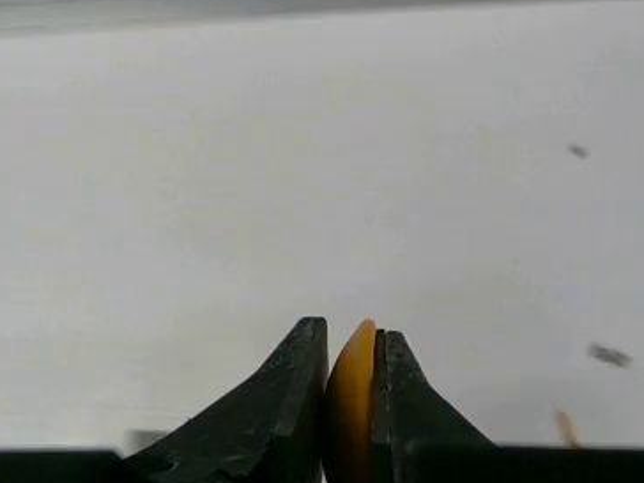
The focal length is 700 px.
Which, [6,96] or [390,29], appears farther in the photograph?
[390,29]

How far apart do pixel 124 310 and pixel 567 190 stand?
1.119 ft

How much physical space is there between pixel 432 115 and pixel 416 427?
0.48m

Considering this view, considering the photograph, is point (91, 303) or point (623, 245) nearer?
point (91, 303)

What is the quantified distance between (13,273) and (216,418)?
16.40 inches

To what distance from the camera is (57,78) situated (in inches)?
20.32

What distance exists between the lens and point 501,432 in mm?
466

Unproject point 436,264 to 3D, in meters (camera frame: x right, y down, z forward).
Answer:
(0.084, 0.017, 0.503)

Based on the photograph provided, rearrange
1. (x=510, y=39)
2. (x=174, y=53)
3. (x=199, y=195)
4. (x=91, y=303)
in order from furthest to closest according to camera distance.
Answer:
(x=510, y=39), (x=174, y=53), (x=199, y=195), (x=91, y=303)

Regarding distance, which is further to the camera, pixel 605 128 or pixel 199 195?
pixel 605 128

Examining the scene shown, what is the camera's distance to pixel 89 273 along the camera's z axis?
0.47 m

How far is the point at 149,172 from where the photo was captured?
1.642 ft

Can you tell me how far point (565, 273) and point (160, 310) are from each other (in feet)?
0.97

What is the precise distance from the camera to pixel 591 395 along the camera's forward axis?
0.48 m

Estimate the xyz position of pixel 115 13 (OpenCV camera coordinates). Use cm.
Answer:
(-15.4, -17.2, 54.1)

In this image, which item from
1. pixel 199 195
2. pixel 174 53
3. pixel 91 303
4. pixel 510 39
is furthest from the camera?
pixel 510 39

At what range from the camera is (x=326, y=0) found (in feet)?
1.87

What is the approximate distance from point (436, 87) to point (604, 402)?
0.27 meters

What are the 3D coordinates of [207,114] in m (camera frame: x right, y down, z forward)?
(-0.083, -0.093, 0.521)

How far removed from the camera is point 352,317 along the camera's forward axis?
48.2 centimetres

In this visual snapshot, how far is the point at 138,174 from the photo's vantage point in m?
0.50

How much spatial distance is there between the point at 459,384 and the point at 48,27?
1.299 feet

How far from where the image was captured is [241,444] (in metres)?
0.08
